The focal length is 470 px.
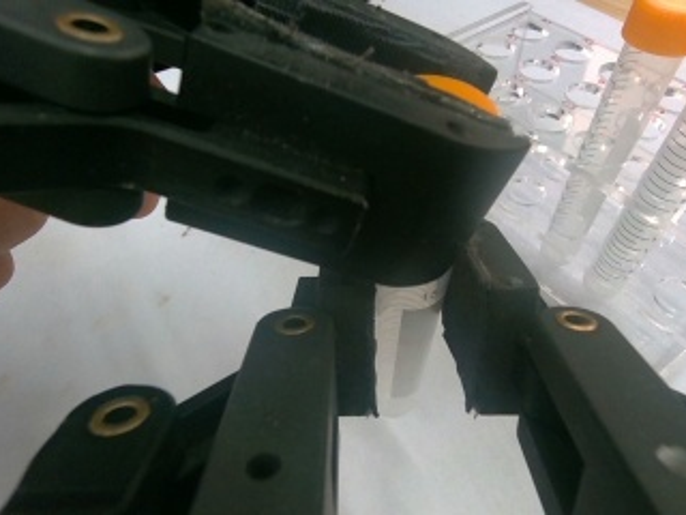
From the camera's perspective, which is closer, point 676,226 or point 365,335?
point 365,335

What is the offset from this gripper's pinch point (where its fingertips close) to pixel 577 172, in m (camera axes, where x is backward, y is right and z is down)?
(-0.047, 0.066, -0.038)

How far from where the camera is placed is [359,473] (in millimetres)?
163

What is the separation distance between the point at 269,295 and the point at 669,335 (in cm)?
16.3

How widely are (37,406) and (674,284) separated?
24.0 cm

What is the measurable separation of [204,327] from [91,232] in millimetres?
88

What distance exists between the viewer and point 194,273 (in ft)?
0.73

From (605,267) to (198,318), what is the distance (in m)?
0.17

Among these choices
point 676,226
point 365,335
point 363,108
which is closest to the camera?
point 363,108

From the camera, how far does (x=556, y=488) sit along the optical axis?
0.07m

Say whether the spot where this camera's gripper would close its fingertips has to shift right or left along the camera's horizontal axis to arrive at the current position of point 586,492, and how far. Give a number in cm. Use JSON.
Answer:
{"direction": "right", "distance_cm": 1.7}

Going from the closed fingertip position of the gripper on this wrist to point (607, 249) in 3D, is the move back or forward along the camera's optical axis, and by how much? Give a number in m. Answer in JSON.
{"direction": "forward", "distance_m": 0.058}

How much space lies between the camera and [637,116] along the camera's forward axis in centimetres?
13.7

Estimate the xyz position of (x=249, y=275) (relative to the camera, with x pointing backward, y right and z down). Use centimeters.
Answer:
(-21.9, -4.3, 0.8)

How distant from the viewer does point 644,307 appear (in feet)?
0.55

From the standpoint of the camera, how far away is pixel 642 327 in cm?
18.3

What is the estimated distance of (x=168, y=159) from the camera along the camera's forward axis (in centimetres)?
4.3

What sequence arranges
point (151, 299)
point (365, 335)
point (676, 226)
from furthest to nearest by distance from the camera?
point (151, 299), point (676, 226), point (365, 335)

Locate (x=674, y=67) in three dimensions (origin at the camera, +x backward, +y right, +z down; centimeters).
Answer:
(-12.2, 9.2, -5.3)

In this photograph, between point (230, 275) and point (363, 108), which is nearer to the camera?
point (363, 108)

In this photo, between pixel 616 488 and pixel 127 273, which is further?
pixel 127 273

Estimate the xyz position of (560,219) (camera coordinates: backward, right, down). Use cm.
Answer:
(-18.2, 8.8, -1.5)

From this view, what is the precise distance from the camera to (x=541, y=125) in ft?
0.56

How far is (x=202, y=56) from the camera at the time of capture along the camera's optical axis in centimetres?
4.2

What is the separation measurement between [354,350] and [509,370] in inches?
1.21

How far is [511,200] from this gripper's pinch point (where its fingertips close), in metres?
0.11

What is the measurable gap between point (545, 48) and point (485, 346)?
17.2 centimetres
